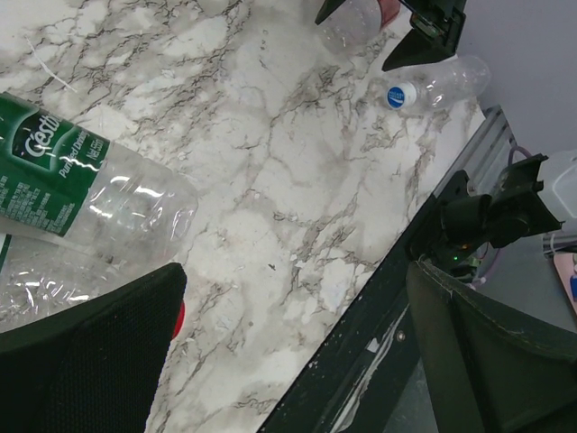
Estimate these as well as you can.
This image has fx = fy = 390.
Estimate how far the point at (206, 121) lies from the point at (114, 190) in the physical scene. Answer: 13 cm.
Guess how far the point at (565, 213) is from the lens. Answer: 39 cm.
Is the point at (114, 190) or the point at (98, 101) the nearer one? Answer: The point at (114, 190).
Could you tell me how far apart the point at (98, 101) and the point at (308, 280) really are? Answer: 23 cm.
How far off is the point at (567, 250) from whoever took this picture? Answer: 73 cm.
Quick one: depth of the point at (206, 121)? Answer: 34 cm.
